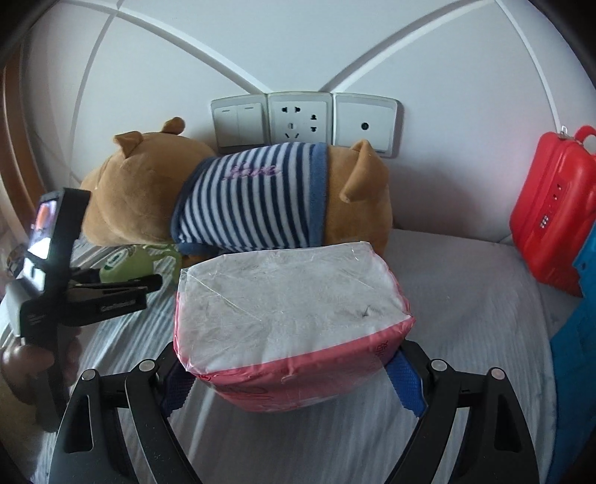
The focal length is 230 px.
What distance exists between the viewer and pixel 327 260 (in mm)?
97

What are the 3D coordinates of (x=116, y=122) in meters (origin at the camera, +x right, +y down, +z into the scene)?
(-0.323, -0.239, 0.275)

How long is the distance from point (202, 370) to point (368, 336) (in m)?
0.055

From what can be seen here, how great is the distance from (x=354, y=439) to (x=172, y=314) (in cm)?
21.2

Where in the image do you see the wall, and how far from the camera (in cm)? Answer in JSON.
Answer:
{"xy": [298, 56], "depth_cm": 20.6}

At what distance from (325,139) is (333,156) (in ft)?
0.321

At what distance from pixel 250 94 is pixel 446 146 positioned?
0.278 meters

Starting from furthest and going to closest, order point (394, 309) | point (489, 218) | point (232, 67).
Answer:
point (489, 218), point (232, 67), point (394, 309)

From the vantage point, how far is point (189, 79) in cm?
23.2

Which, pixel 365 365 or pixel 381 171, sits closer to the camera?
pixel 365 365

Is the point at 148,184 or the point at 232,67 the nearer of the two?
the point at 148,184

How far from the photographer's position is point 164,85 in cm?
23.6

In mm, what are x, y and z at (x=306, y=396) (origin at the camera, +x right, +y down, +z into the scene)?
(6, 68, 94)

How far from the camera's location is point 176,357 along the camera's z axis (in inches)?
2.97

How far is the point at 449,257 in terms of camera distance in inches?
10.34

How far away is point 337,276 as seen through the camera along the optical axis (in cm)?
9.0

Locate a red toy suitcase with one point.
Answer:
[555,209]

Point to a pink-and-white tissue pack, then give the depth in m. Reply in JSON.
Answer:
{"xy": [287, 309], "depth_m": 0.080}

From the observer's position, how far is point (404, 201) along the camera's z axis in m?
0.316

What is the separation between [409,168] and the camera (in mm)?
281
